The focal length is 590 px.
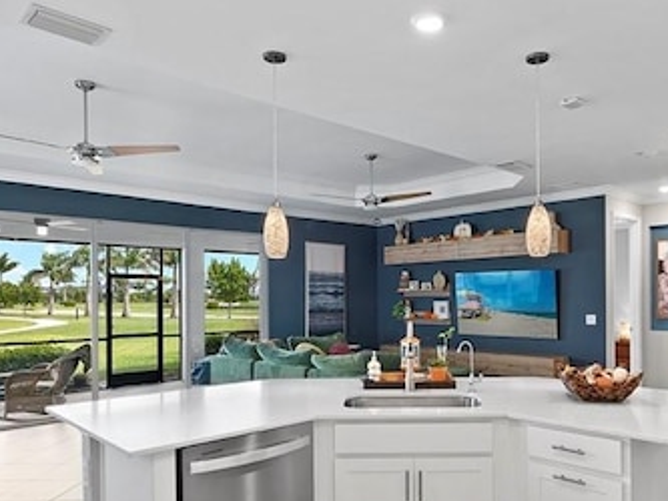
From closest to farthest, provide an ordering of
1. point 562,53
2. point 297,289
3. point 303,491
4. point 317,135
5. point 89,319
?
point 303,491 → point 562,53 → point 317,135 → point 89,319 → point 297,289

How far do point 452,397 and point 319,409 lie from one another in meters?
0.69

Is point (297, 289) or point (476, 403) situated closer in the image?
point (476, 403)

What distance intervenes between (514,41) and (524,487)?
219cm

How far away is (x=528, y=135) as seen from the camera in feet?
15.5

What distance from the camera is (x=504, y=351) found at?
7.81m

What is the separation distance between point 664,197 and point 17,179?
25.0ft

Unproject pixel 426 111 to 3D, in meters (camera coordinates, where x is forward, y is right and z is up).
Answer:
(4.17, 0.66, 0.96)

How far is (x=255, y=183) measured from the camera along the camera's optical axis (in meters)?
7.53

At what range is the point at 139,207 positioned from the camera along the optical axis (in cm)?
736

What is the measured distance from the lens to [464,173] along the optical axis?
7.34 metres

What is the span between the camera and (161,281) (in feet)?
24.7

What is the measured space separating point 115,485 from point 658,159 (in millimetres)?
5321

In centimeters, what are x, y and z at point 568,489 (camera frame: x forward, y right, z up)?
(226, 97, -99)

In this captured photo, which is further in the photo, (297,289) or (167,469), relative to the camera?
(297,289)

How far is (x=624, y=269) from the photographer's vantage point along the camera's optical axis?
787cm

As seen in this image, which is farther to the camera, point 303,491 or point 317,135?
point 317,135

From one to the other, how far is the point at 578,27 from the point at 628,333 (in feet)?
19.6

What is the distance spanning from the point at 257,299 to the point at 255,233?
924 mm

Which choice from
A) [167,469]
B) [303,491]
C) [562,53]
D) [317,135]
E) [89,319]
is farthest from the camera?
[89,319]

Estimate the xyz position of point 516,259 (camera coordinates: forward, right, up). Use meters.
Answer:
(7.71, 2.47, -0.13)

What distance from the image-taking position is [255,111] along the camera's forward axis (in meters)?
4.98

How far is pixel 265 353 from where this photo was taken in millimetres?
6537
